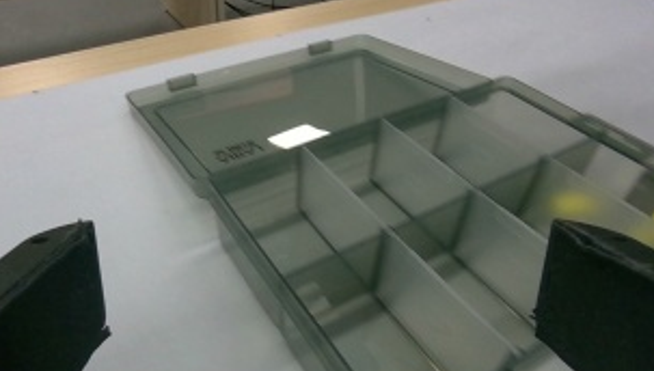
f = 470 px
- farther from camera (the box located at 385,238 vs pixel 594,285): The box located at 385,238
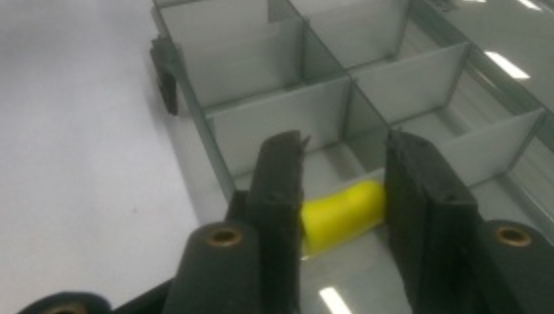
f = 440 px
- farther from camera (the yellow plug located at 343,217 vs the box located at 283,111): The box
